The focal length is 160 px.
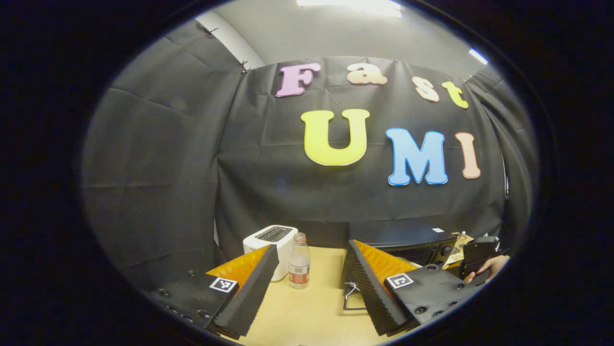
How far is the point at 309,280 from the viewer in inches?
15.35

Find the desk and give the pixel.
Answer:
(316, 307)

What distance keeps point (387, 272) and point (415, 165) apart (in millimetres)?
740

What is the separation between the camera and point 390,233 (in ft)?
1.302

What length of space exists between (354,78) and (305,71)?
0.344 metres

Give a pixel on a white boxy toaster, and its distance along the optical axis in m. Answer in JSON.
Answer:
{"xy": [269, 240], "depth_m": 0.436}

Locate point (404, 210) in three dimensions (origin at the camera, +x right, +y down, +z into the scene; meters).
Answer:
(0.470, 0.186, 0.618)

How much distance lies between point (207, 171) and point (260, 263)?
77.5 centimetres

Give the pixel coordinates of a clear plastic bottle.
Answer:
(299,262)

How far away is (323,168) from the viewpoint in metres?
0.725

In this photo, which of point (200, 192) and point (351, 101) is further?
point (351, 101)

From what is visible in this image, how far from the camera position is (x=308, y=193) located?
732 millimetres

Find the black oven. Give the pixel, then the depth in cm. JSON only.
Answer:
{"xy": [407, 240], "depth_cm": 32.3}

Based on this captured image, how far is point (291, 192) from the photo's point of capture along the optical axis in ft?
2.453

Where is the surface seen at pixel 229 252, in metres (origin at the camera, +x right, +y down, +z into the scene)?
(-0.493, 0.548, 0.772)

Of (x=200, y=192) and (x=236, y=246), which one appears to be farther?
(x=236, y=246)

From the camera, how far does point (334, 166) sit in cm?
71.6

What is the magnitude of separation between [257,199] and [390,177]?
0.686 metres

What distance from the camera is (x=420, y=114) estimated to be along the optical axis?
637 millimetres

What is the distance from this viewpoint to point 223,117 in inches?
31.22

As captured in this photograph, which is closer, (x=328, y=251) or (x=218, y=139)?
(x=328, y=251)
